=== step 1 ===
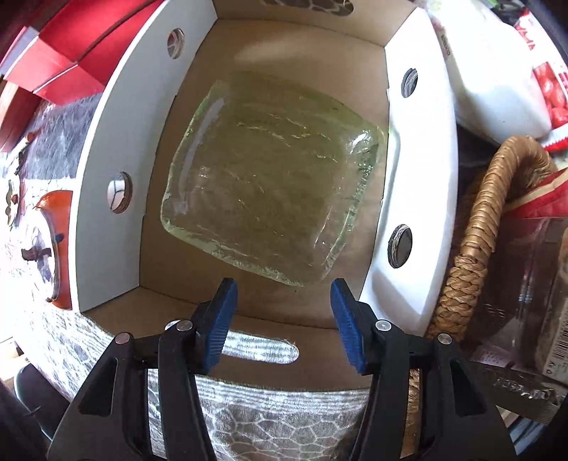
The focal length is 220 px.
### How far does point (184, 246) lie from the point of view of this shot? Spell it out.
seven inches

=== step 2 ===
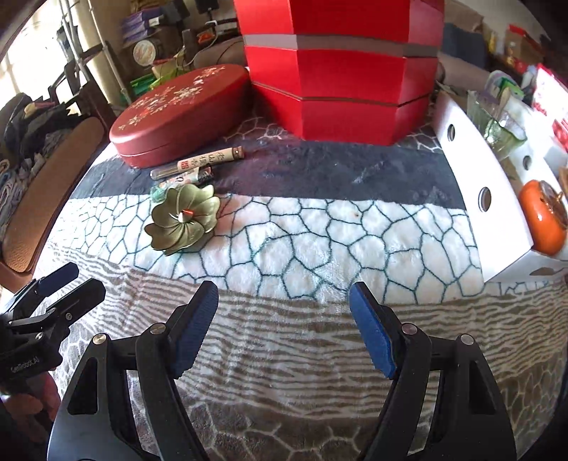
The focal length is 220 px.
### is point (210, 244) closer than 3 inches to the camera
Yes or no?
no

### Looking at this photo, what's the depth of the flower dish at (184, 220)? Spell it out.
eight inches

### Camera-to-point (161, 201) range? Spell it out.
nine inches

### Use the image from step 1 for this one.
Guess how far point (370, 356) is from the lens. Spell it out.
two inches

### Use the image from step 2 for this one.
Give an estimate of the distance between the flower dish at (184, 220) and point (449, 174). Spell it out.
twelve inches

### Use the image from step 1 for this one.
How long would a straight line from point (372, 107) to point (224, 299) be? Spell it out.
eight inches

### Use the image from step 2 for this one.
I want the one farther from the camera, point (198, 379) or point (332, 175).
point (332, 175)

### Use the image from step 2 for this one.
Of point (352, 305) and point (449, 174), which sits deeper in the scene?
point (449, 174)

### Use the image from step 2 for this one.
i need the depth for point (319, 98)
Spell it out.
eight inches

